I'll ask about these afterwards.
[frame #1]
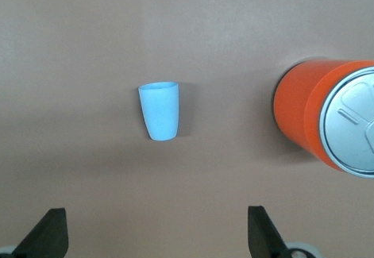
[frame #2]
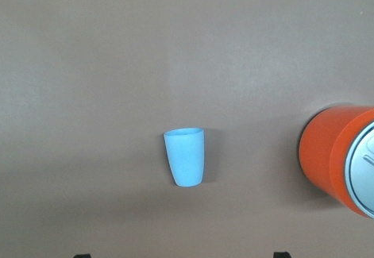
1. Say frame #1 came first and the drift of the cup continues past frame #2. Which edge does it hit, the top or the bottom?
the bottom
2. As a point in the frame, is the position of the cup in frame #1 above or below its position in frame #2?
above
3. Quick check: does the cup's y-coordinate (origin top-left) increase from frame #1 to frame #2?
yes
